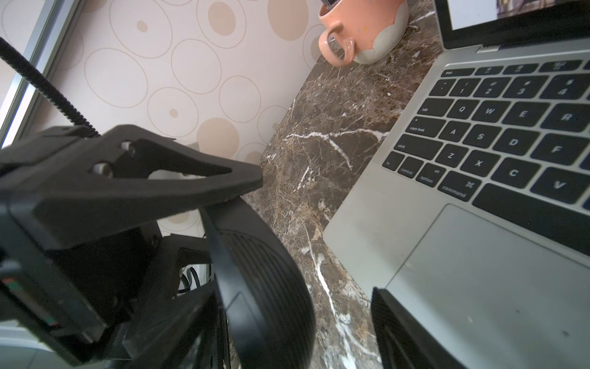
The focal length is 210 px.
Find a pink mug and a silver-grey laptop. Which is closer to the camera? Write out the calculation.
Pink mug: pixel (367, 25), depth ≈ 25.2 cm
Silver-grey laptop: pixel (459, 224), depth ≈ 13.6 cm
Depths: 13.6 < 25.2
Answer: silver-grey laptop
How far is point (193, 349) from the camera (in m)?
0.077
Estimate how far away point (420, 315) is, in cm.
13.2
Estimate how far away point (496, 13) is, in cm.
15.3
